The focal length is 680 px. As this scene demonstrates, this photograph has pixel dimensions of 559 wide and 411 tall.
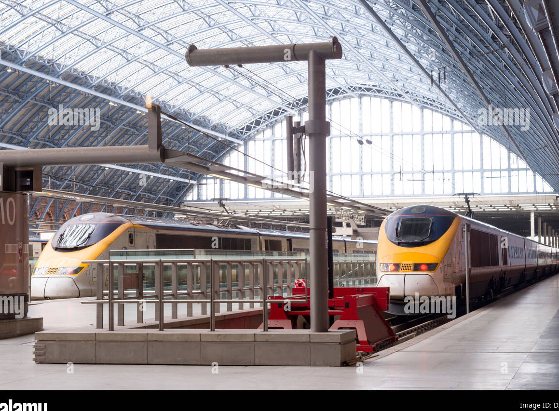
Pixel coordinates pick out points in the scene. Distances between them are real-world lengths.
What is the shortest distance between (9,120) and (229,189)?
26.8 m

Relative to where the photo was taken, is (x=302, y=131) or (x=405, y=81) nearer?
(x=302, y=131)

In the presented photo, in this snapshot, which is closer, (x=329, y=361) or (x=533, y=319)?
(x=329, y=361)

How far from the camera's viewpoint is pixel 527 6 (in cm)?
768

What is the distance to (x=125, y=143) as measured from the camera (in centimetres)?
5690

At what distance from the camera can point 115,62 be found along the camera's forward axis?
44787mm

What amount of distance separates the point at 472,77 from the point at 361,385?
20.1 meters

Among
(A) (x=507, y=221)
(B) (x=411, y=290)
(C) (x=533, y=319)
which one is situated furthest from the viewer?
(A) (x=507, y=221)

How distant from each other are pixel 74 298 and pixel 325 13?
25.7m

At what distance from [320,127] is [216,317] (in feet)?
18.5

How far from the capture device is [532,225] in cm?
5961

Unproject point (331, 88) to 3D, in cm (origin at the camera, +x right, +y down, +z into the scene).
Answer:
(495, -1118, 6458)

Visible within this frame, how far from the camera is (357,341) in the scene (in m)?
11.9

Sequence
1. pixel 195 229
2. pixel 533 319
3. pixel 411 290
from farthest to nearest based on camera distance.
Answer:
pixel 195 229, pixel 411 290, pixel 533 319

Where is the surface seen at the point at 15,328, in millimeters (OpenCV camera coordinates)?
(-4997, 2330, 12863)

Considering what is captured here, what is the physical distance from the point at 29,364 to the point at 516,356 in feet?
23.3

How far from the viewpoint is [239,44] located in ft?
160

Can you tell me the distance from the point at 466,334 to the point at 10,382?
871 cm

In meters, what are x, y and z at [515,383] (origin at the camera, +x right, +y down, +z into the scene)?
(2.70, 2.04, 7.70)

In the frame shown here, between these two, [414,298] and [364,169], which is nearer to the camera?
[414,298]

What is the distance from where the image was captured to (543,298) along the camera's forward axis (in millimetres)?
23339

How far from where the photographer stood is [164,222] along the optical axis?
27.4 metres

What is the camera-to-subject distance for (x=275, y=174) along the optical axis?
66686 mm
